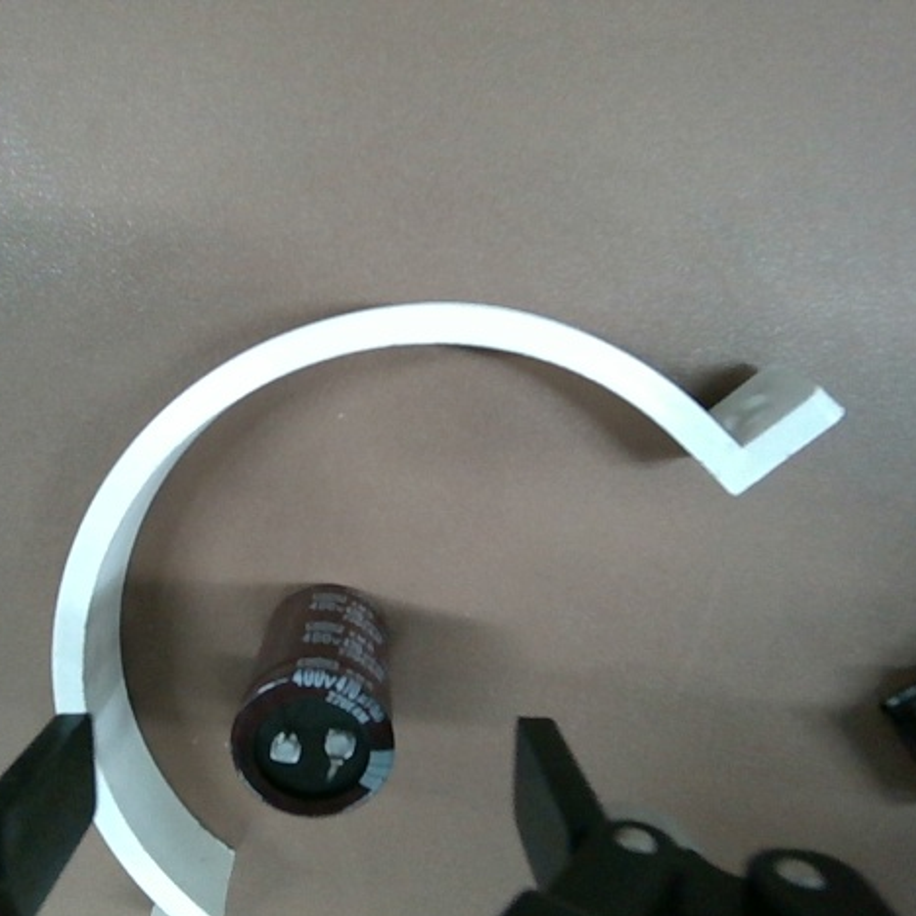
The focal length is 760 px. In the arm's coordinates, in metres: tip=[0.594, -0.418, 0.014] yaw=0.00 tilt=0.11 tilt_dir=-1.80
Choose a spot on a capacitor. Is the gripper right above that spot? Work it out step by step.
Capacitor: pixel (312, 701)
Spot straight below the gripper: (305, 765)
Offset right in the picture ≈ 0.004 m
Offset up in the picture ≈ 0.027 m
Picture right, in the arm's axes = (cos(yaw), sin(yaw)) = (cos(0.00), sin(0.00)) = (1.000, 0.000)
Picture up, in the arm's axes = (-sin(yaw), cos(yaw)) = (0.000, 1.000)
Move = offset right · picture right + offset up · picture up = 0.004 · (1.000, 0.000) + 0.027 · (0.000, 1.000) = (0.004, 0.027) m
Target = tip + move = (0.594, -0.418) + (0.004, 0.027) = (0.598, -0.391) m
Length of the move = √(0.004² + 0.027²) = 0.027 m
Lined up (within 0.02 m)? 0.027 ≥ 0.02, so no
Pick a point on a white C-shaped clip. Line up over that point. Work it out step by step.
White C-shaped clip: pixel (366, 339)
Spot straight below the gripper: (305, 765)
Offset right in the picture ≈ 0.014 m
Offset up in the picture ≈ 0.090 m
Picture right, in the arm's axes = (cos(yaw), sin(yaw)) = (cos(0.00), sin(0.00)) = (1.000, 0.000)
Picture up, in the arm's axes = (-sin(yaw), cos(yaw)) = (0.000, 1.000)
Move = offset right · picture right + offset up · picture up = 0.014 · (1.000, 0.000) + 0.090 · (0.000, 1.000) = (0.014, 0.090) m
Target = tip + move = (0.594, -0.418) + (0.014, 0.090) = (0.608, -0.328) m
Length of the move = √(0.014² + 0.090²) = 0.091 m
Lined up before the move (within 0.02 m)? 0.091 ≥ 0.02, so no
